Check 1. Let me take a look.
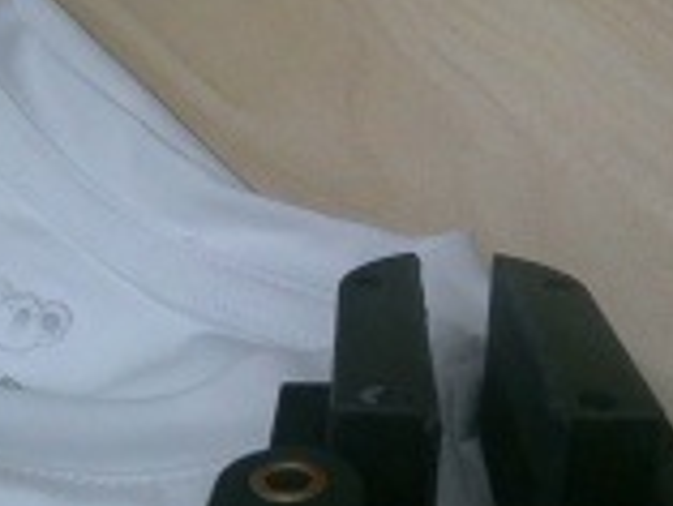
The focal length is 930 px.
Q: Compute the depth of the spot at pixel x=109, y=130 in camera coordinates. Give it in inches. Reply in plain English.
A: I'd estimate 6.3 in.
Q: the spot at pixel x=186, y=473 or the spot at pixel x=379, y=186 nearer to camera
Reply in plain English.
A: Pretty sure it's the spot at pixel x=186, y=473.
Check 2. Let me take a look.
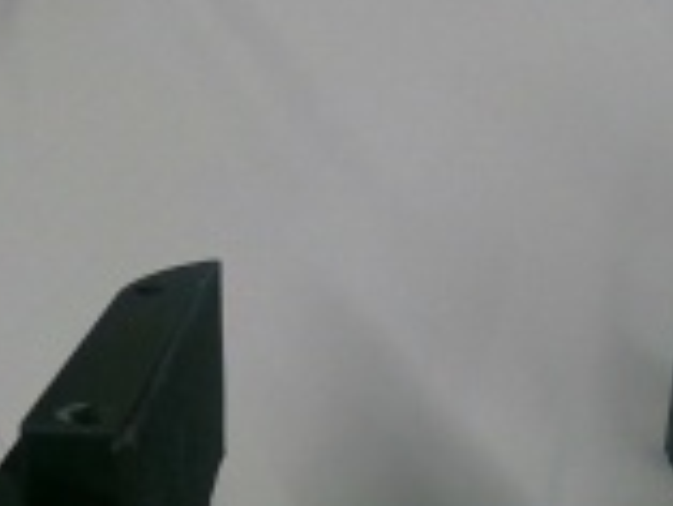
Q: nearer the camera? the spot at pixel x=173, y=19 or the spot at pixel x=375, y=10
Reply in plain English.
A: Closer: the spot at pixel x=375, y=10
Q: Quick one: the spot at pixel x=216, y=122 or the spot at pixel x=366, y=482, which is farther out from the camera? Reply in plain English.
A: The spot at pixel x=216, y=122 is the farther one.
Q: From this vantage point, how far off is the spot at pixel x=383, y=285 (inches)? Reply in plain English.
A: Estimated at 5.4 in.
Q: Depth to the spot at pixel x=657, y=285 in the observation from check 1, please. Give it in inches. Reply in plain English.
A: Maybe 5.4 in.
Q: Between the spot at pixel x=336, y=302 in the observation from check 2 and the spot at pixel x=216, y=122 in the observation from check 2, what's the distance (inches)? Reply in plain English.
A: Somewhere around 2.0 in.
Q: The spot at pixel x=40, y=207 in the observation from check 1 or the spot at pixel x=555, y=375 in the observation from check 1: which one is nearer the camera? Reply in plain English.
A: Should be the spot at pixel x=555, y=375 in the observation from check 1.
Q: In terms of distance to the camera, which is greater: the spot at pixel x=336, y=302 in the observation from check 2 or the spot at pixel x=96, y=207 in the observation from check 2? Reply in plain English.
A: The spot at pixel x=96, y=207 in the observation from check 2 is the more distant one.
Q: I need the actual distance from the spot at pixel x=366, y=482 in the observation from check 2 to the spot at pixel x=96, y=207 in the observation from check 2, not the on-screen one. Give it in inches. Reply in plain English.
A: approx 3.2 in
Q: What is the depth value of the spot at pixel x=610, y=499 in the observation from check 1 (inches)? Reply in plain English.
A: Roughly 2.9 in from the viewpoint.
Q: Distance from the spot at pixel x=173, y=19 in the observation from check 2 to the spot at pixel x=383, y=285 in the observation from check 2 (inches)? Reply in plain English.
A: About 3.5 in.
